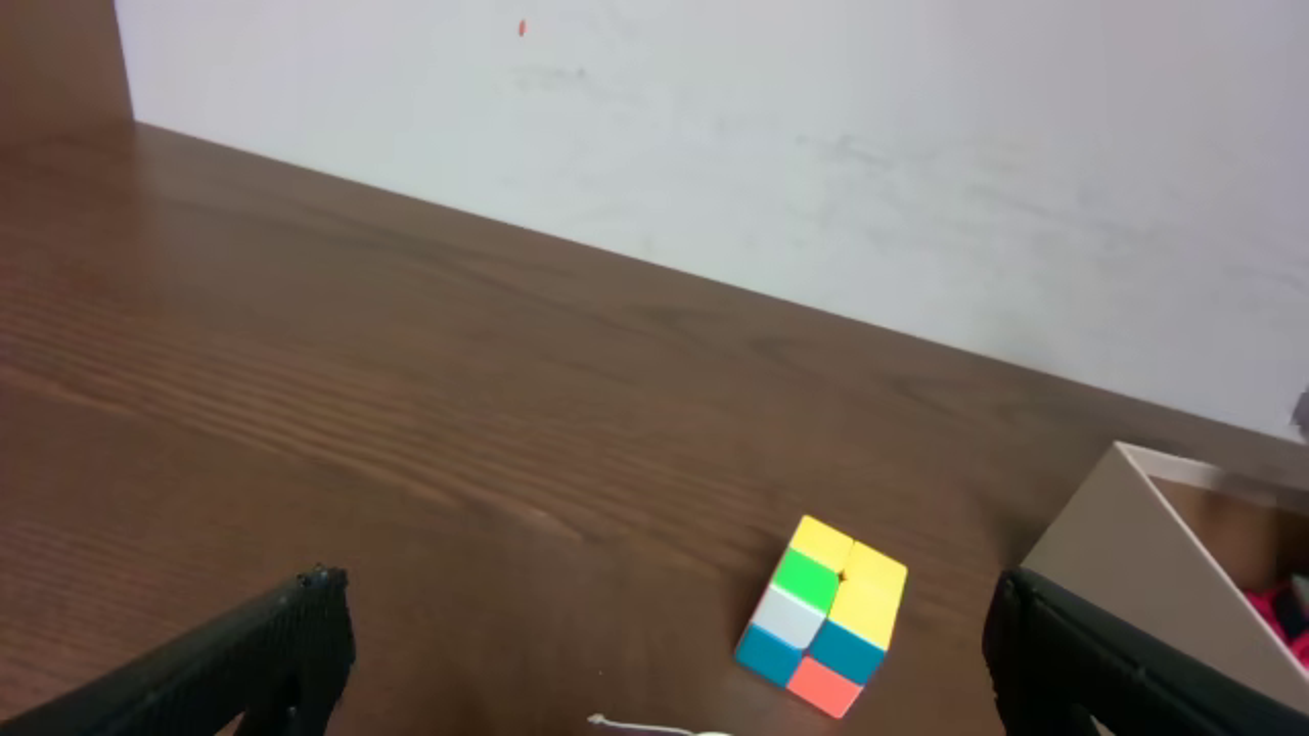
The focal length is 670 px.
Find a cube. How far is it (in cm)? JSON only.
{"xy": [815, 640], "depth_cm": 26.0}
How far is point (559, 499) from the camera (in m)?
0.34
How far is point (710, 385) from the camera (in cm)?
47.1
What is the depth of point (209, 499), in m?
0.29
